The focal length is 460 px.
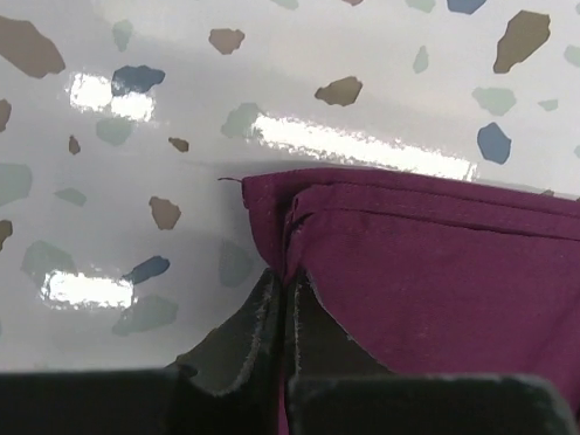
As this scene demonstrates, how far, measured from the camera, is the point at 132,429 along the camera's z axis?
0.105 ft

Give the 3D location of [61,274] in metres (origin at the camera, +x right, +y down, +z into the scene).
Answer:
(-0.068, 0.017, 0.140)

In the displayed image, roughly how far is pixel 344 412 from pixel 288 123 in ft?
0.382

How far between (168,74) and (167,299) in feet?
0.227

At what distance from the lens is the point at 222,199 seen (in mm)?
143

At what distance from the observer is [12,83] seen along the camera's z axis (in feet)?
0.412

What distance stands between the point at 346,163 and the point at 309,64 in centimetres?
3.3

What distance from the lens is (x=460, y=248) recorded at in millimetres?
159

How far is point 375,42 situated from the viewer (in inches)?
5.47

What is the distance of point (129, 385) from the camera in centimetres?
3.4

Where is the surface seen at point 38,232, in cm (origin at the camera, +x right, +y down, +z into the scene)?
(-7.3, 0.4, 13.6)

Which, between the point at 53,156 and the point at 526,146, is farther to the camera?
the point at 526,146

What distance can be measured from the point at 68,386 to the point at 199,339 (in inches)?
4.82

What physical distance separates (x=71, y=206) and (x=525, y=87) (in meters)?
0.152

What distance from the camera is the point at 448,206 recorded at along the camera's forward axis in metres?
0.154

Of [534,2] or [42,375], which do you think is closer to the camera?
[42,375]

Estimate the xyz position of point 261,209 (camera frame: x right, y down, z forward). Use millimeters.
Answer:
(-9, -2, 141)

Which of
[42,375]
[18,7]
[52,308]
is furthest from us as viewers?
[52,308]

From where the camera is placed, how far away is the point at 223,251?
0.147m

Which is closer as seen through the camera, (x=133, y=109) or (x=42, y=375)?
(x=42, y=375)

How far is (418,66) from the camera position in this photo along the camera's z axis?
143mm

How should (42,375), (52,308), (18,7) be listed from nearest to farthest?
1. (42,375)
2. (18,7)
3. (52,308)

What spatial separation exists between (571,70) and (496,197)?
0.052m
